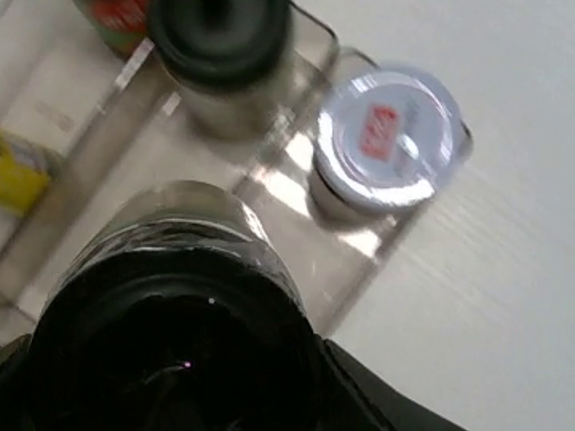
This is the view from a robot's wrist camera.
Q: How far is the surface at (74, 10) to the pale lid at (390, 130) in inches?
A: ~8.8in
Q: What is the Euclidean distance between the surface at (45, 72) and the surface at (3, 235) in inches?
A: ~4.1in
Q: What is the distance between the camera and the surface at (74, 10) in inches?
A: ~15.0in
